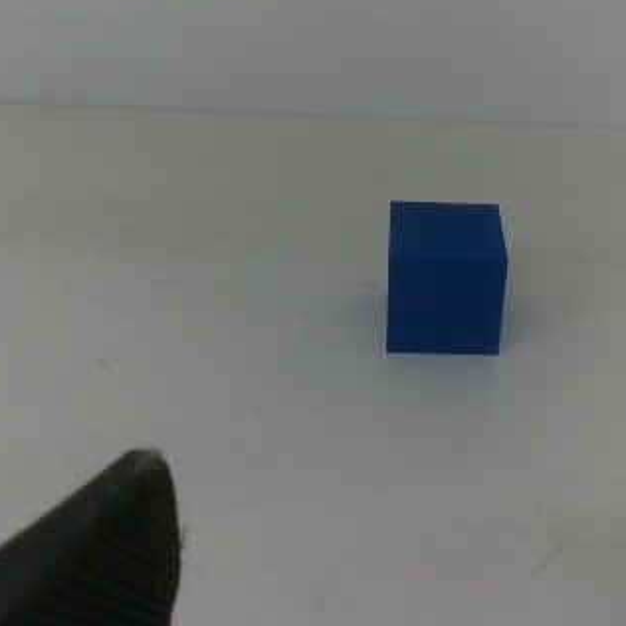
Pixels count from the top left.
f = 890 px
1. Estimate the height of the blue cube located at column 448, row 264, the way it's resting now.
Its top is 0.053m up.
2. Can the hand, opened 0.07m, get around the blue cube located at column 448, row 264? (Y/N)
Y.
